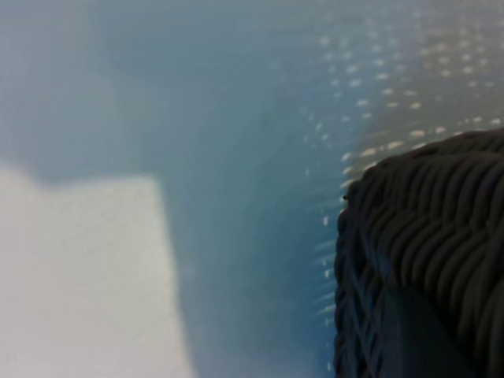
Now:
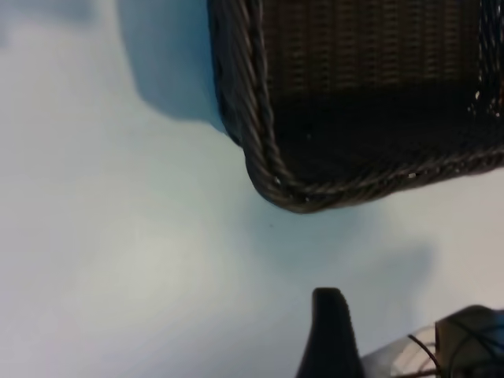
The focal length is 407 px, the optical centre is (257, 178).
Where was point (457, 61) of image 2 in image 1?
out of view
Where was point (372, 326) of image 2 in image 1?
out of view
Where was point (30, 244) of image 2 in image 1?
out of view
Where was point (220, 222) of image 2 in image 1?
out of view
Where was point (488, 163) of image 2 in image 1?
out of view
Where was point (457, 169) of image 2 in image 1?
out of view
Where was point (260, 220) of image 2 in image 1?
out of view
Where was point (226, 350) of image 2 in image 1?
out of view
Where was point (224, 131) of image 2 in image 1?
out of view
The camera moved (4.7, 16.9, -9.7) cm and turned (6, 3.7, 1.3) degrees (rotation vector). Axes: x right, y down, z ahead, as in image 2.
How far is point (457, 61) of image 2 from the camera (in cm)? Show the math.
In image 1: out of view, so can't triangulate
Depth ≈ 32.0 cm
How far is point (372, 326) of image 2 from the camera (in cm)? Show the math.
In image 1: out of view, so can't triangulate
Depth ≈ 35.0 cm
